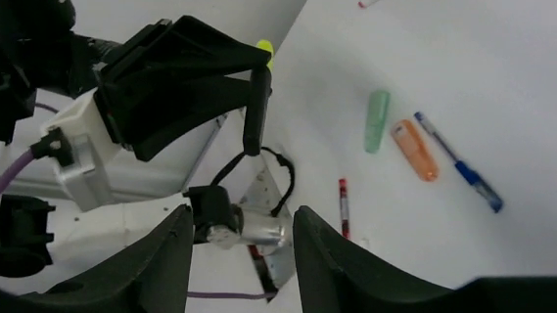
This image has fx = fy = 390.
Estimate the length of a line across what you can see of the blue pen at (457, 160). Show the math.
True size ~ 14.6 cm
Edge pixels: (415, 113), (500, 208)
Apparent size = sqrt((500 - 415)**2 + (208 - 113)**2) = 127 px
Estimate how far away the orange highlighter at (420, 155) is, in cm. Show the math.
True size ~ 8.3 cm
Edge pixels: (397, 122), (435, 178)
Apparent size = sqrt((435 - 397)**2 + (178 - 122)**2) = 68 px
Distance from the camera = focal length * true size / apparent size = 390 * 8.3 / 68 = 47.6 cm
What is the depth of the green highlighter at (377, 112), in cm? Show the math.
True size ~ 8.5 cm
Edge pixels: (370, 153), (381, 90)
Apparent size = sqrt((381 - 370)**2 + (153 - 90)**2) = 64 px
Distance from the camera = focal length * true size / apparent size = 390 * 8.5 / 64 = 51.8 cm
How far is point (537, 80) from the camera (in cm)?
36.7
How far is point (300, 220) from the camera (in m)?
0.128
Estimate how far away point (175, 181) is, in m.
1.031
